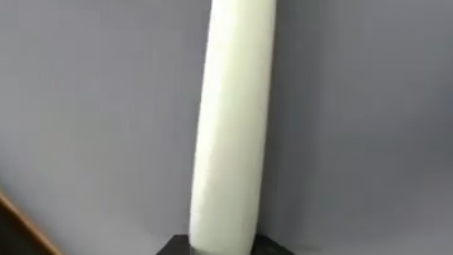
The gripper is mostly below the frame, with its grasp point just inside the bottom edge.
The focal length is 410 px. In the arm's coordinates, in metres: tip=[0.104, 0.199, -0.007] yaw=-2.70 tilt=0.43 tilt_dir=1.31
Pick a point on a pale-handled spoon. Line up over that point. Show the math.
Pale-handled spoon: pixel (232, 116)
Going straight down, the gripper lands at: (222, 253)
Gap right in the picture ≈ 0.002 m
Gap up in the picture ≈ 0.046 m
Picture right, in the arm's axes = (cos(yaw), sin(yaw)) = (cos(-2.70), sin(-2.70)) = (-0.904, -0.427)
Picture up, in the arm's axes = (-sin(yaw), cos(yaw)) = (0.427, -0.904)
Move = gap right * picture right + gap up * picture up = 0.002 * (-0.904, -0.427) + 0.046 * (0.427, -0.904) = (0.018, -0.042) m
New position = tip + move = (0.104, 0.199) + (0.018, -0.042) = (0.122, 0.157) m
Length of the move = sqrt(0.018^2 + (-0.042)^2) = 0.046 m
Lined up before moving (within 0.02 m)? 0.046 >= 0.02, so no
